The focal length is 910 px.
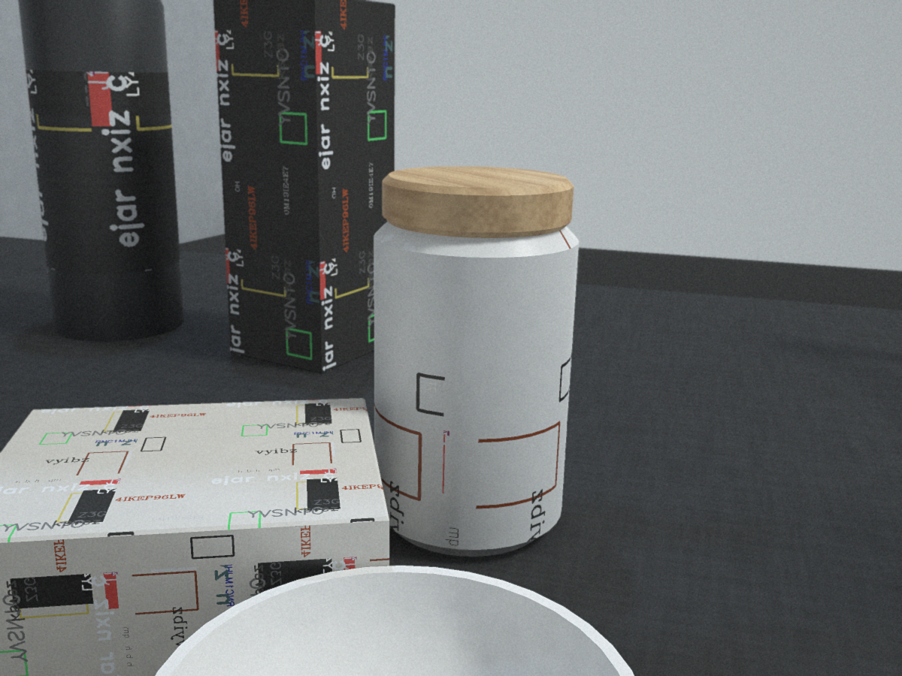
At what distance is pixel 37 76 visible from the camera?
48.8cm

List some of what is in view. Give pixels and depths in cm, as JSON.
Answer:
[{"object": "jar", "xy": [473, 354], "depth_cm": 27.8}]

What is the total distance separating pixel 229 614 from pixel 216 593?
18 mm

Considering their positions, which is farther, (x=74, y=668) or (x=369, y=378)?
(x=369, y=378)

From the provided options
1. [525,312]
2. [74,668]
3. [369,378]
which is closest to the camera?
[74,668]

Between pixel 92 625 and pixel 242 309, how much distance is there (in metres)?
0.291

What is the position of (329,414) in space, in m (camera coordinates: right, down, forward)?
(-0.038, 0.024, 0.287)

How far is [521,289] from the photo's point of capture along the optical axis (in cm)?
27.5

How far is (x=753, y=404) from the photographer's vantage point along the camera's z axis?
0.450 metres

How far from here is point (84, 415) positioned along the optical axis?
0.282 meters

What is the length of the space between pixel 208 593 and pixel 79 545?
3.2 cm

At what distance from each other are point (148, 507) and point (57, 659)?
4.1cm

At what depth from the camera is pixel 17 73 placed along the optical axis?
3.655 metres

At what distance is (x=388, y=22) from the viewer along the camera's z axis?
0.478 meters

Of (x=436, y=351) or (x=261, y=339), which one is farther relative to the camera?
(x=261, y=339)

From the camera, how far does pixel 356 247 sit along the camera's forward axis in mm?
487

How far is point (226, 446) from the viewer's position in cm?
26.2

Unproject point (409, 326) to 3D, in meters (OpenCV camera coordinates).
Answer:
(-0.013, -0.004, 0.283)
